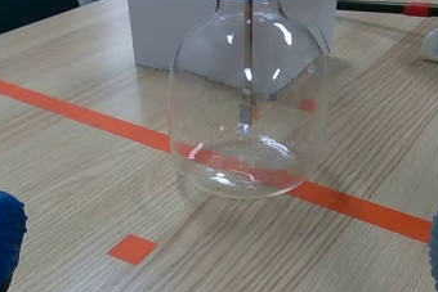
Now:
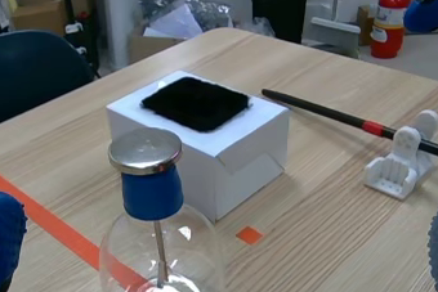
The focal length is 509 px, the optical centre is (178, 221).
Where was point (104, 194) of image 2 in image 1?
[129, 84]
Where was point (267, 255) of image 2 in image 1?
[343, 118]
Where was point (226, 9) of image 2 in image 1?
hidden
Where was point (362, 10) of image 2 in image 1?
hidden
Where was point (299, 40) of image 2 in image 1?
hidden
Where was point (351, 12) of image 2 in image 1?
hidden
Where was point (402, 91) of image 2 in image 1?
out of view
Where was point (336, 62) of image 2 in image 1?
out of view
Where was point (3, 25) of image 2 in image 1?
out of view
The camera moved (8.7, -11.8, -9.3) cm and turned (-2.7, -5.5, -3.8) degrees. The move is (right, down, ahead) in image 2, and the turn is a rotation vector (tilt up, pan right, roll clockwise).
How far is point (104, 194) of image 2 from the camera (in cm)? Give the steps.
Same point in image 1: (129, 84)
Lens distortion: small
With the camera's turn undone = (129, 84) rotated by (2.7, 5.5, 3.8) degrees = (188, 57)
Parallax in y = 57 - 194 = -137 px
Pixels from centre = 57 - 221 = -164 px
Depth = (focal length * move down - pixels from centre * move ahead) / parallax = (509 * (-11.8) - (-164) * (-9.3)) / (-137) = (-6006.2 - 1525.2) / (-137) = -7531.4 / (-137) = 55.0 cm
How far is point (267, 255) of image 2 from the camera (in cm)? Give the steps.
Same point in image 1: (343, 118)
Lens distortion: small
With the camera's turn undone = (343, 118) rotated by (2.7, 5.5, 3.8) degrees = (409, 102)
Parallax in y = 102 - 255 = -153 px
Pixels from centre = 102 - 221 = -119 px
Depth = (focal length * move down - pixels from centre * move ahead) / parallax = (509 * (-11.8) - (-119) * (-9.3)) / (-153) = (-6006.2 - 1106.7) / (-153) = -7112.9 / (-153) = 46.5 cm
